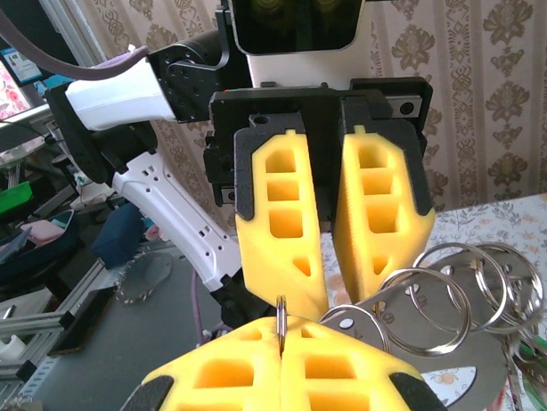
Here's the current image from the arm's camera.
In this image, the depth of the spot at pixel (111, 128) is roughly 16 inches.
In camera coordinates, the spot at pixel (114, 177) has a depth of 17 inches.
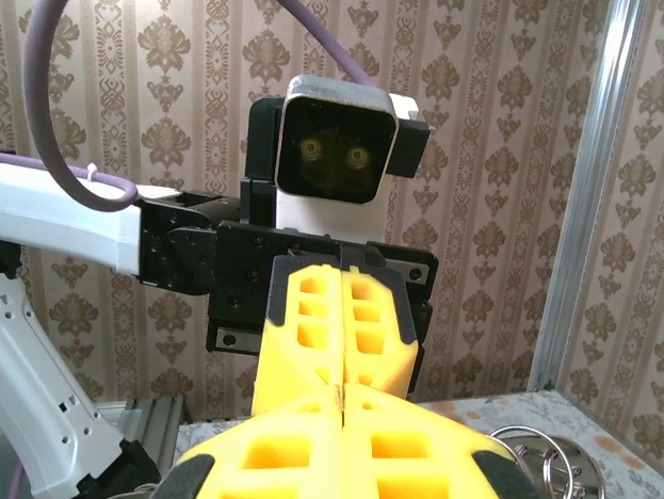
In this image, the depth of the spot at pixel (270, 460) is roughly 3 inches.
In camera coordinates, the spot at pixel (325, 43) has a depth of 8 inches.
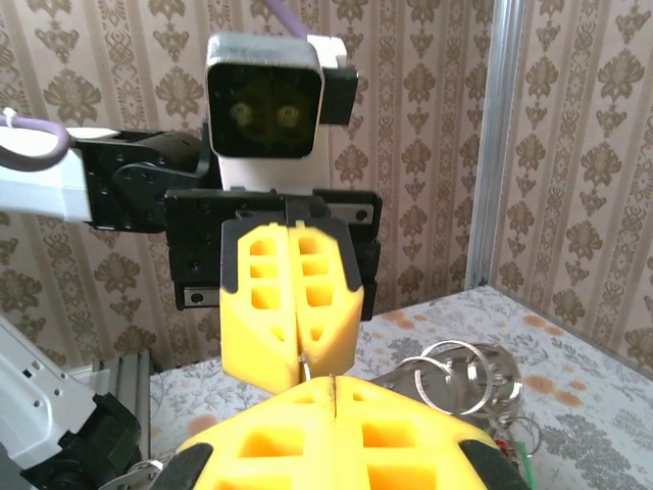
In this image, the depth of the spot at pixel (558, 456) is roughly 19 inches.
In camera coordinates, the spot at pixel (70, 178) has a depth of 9 inches.
